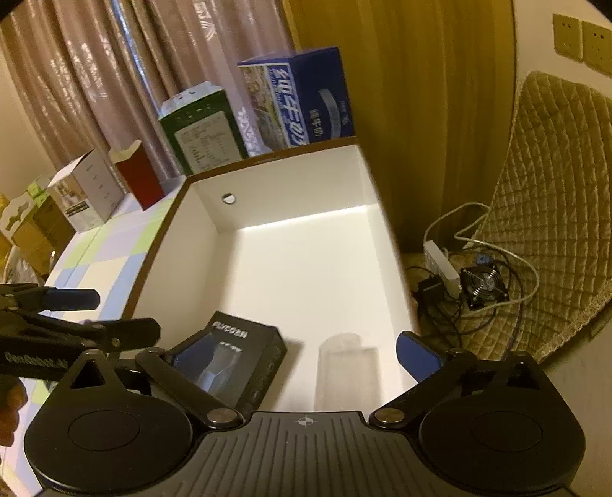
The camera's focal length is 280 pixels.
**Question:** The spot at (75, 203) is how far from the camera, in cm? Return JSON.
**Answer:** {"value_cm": 56.9}

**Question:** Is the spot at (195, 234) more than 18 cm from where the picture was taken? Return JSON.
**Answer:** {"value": true}

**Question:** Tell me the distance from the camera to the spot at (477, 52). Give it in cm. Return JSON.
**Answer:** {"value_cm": 41.3}

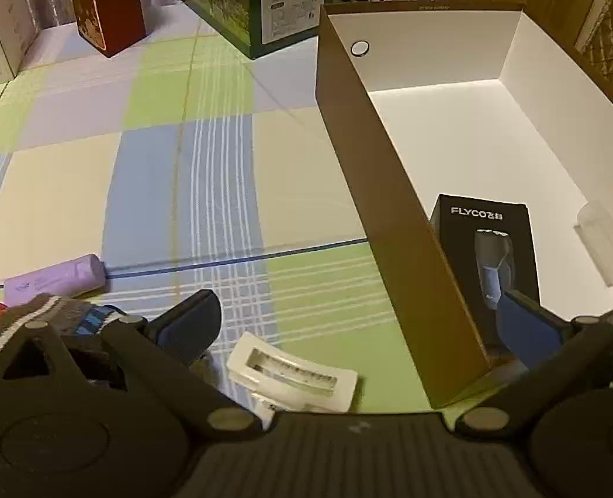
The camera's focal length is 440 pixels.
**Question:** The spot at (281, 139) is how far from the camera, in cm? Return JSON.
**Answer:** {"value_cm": 43.3}

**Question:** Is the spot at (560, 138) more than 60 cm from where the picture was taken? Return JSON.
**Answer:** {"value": false}

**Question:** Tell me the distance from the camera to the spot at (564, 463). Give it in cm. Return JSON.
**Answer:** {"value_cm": 4.8}

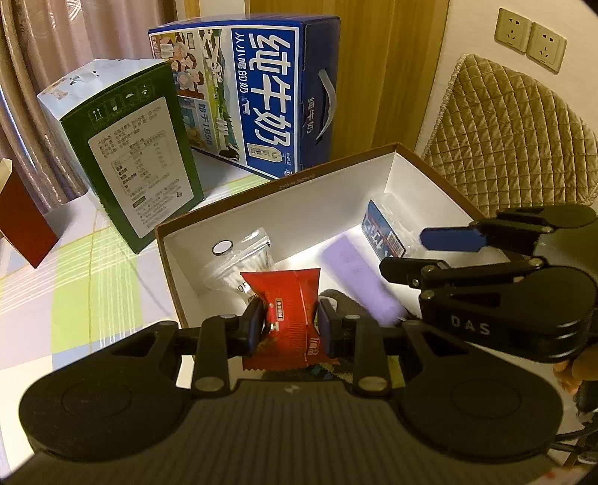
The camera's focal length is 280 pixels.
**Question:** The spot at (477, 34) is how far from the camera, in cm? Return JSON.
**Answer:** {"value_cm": 40.7}

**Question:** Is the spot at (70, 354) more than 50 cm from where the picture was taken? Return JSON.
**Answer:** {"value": false}

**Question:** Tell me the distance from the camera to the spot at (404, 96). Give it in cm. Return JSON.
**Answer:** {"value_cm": 59.5}

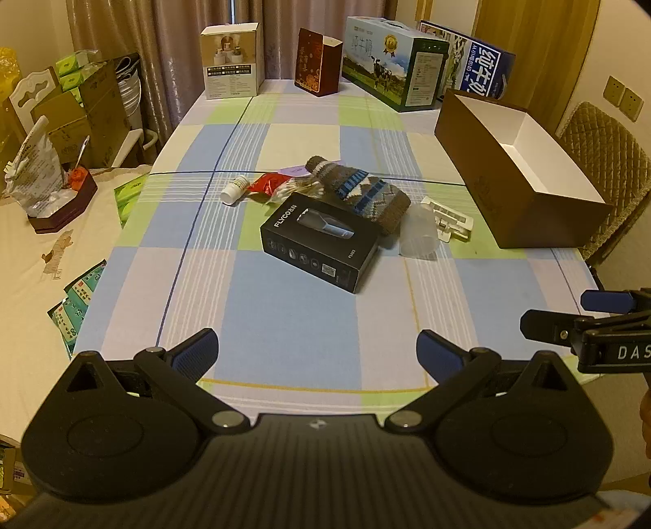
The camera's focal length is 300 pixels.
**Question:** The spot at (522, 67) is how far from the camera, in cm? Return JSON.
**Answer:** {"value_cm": 66.6}

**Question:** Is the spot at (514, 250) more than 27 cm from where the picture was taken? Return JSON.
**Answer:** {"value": true}

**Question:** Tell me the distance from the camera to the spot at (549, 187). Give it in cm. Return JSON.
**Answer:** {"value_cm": 52.4}

